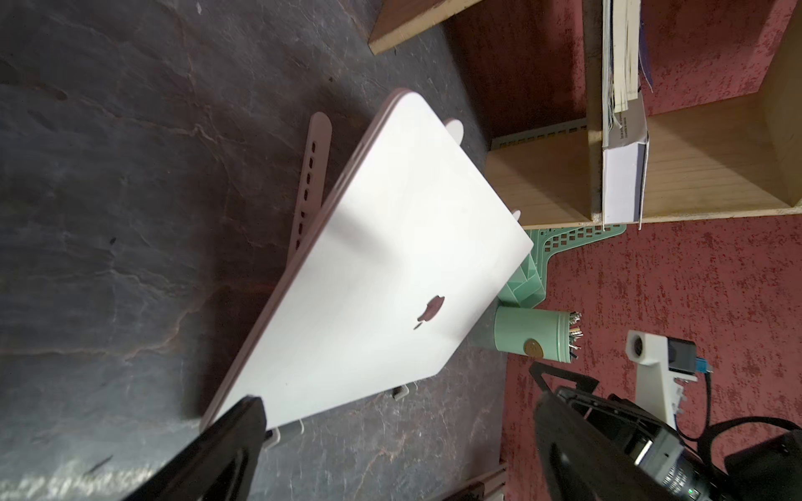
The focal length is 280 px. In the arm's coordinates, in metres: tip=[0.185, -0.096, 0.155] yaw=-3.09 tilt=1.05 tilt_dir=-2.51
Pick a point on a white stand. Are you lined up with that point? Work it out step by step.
White stand: at (310, 174)
Spot straight below the gripper: (255, 356)
Error right in the image ≈ 0.079 m
Error up in the image ≈ 0.116 m
Image right, in the arm's axes = (cos(yaw), sin(yaw)) = (cos(-3.09), sin(-3.09)) = (-0.999, -0.052)
Image up, in the arm's axes = (-sin(yaw), cos(yaw)) = (0.052, -0.999)
Move = error right · image right + error up · image up = 0.079 · (-0.999, -0.052) + 0.116 · (0.052, -0.999) = (-0.073, -0.120) m
Target = tip + move = (0.185, -0.096) + (-0.073, -0.120) = (0.112, -0.216) m
Distance to move = √((-0.073)² + (-0.120)²) = 0.140 m
Lined up (within 0.02 m)? 0.140 ≥ 0.02, so no
